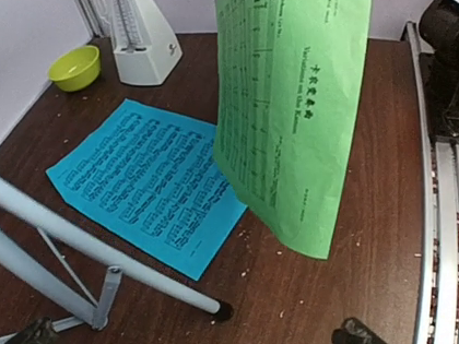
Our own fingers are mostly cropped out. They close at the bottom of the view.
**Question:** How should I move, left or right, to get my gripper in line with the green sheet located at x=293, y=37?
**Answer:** right

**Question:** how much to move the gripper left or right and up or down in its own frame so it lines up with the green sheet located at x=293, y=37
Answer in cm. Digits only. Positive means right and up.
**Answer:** [6.5, 6.1]

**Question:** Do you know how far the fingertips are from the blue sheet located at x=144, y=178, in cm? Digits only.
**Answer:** 41.2

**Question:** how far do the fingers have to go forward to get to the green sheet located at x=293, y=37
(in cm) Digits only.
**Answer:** 18.1

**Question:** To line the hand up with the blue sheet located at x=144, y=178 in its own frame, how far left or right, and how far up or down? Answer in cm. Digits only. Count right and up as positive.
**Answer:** [-7.0, -15.1]

